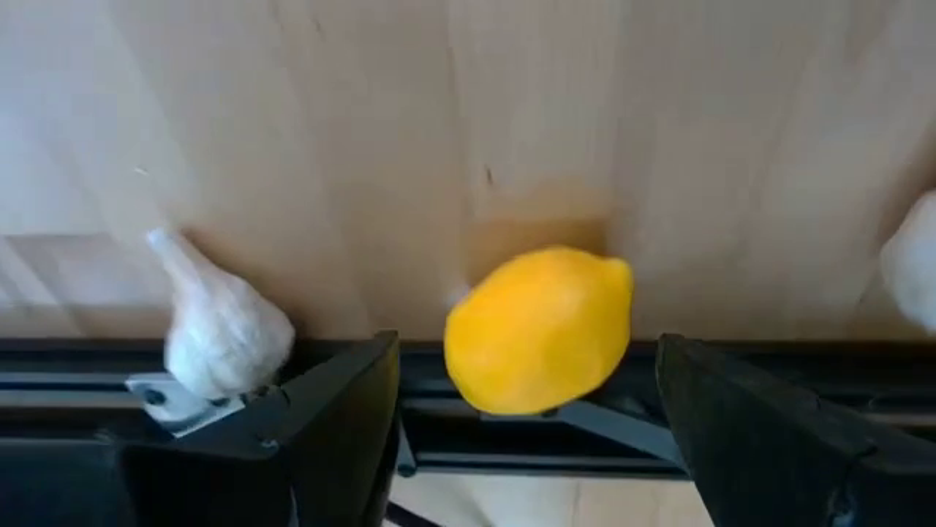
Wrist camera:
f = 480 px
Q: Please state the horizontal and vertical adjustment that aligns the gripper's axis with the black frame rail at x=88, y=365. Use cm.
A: 17.8 cm left; 5.4 cm down.
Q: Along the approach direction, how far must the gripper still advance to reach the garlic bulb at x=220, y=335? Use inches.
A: About 2.1 in.
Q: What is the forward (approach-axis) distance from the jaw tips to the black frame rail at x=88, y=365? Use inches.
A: About 3.2 in.
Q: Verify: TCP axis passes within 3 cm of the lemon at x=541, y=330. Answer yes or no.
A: Yes.
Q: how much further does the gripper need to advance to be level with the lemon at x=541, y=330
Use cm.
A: About 2.6 cm.
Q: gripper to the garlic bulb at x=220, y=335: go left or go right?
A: Left.
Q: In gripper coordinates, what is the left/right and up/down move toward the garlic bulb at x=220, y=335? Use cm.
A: 10.1 cm left; 2.6 cm down.
